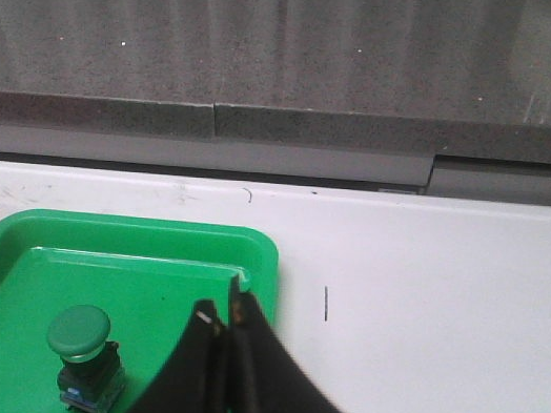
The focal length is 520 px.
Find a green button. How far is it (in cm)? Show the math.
Location: (78, 333)
Endpoints: (60, 356), (98, 308)
Span in the image = sqrt((98 - 60)^2 + (356 - 308)^2) = 61 px
Physical span: about 3.6 cm
Depth = focal length * physical span / span in the image = 520 * 3.6 / 61 = 30.7 cm
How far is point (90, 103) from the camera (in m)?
0.551
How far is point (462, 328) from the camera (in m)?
0.412
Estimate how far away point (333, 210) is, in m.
0.534
